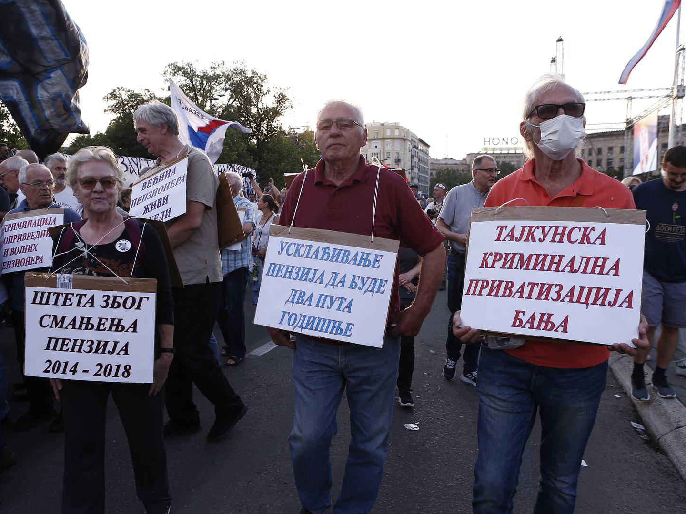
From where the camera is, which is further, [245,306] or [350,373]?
[245,306]

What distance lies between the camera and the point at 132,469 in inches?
121

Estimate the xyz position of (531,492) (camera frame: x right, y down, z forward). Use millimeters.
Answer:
(1123, 1408, 2907)

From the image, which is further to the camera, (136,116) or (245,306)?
(245,306)

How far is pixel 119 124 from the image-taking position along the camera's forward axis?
4305cm

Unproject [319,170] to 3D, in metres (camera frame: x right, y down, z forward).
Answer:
(-0.12, -0.43, 2.41)

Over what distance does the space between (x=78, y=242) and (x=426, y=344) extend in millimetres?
4528

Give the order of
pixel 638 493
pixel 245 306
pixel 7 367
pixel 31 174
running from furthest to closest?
pixel 245 306 → pixel 7 367 → pixel 31 174 → pixel 638 493

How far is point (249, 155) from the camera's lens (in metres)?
40.5

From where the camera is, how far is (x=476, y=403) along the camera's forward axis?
425 cm

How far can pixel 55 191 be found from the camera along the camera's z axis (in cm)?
508

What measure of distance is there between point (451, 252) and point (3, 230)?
3.95 metres

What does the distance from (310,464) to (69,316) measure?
1328 mm

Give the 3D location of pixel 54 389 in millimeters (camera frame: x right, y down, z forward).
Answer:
(-1387, 637, 2286)

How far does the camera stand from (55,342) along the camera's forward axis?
223cm

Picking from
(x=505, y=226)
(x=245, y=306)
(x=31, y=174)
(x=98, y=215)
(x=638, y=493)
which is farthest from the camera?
(x=245, y=306)

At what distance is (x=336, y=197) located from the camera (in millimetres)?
2316

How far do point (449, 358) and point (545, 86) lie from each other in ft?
10.7

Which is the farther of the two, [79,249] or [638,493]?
[638,493]

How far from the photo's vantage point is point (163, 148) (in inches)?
130

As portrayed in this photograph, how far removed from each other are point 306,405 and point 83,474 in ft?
3.49

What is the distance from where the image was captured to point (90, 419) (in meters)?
2.22

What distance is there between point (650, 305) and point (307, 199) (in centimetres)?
338
